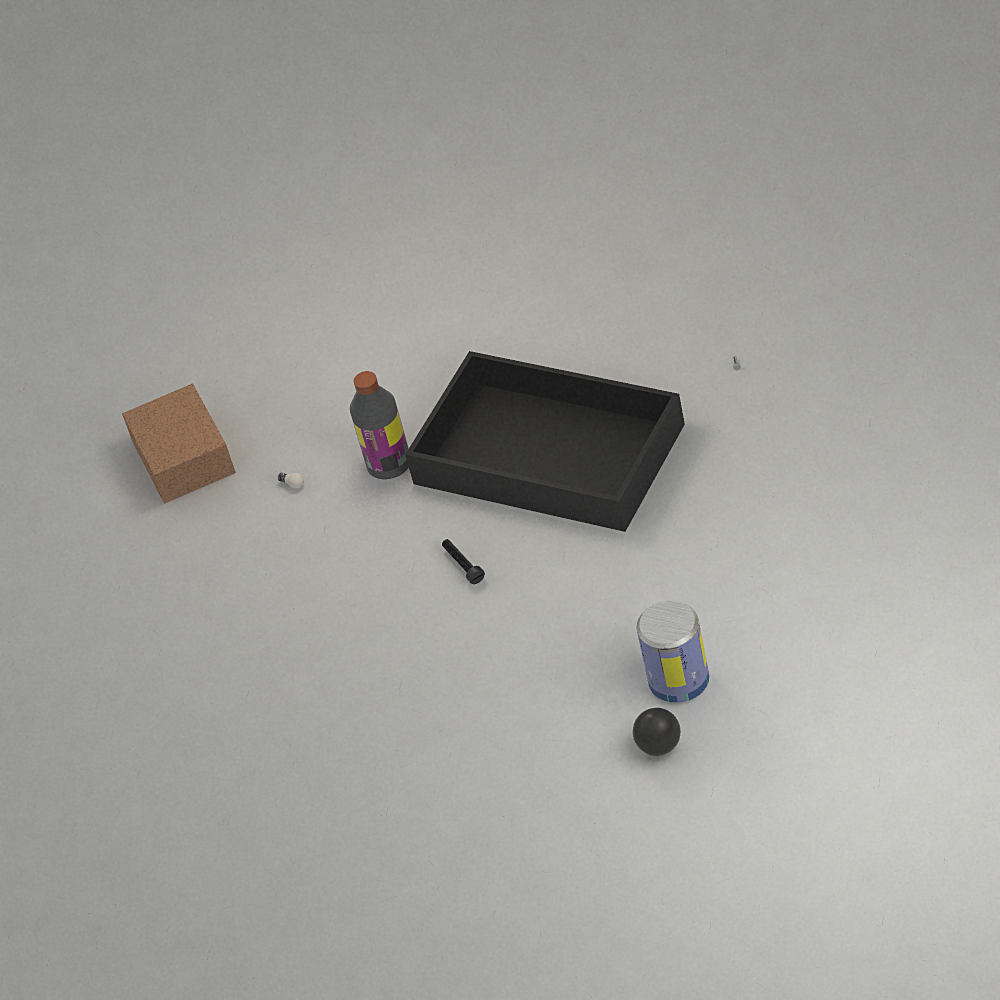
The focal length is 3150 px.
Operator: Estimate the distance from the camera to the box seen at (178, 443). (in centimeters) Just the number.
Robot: 415
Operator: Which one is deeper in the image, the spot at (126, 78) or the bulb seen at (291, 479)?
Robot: spot at (126, 78)
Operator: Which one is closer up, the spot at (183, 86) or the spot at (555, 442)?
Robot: spot at (555, 442)
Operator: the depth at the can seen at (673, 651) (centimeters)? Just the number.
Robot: 370
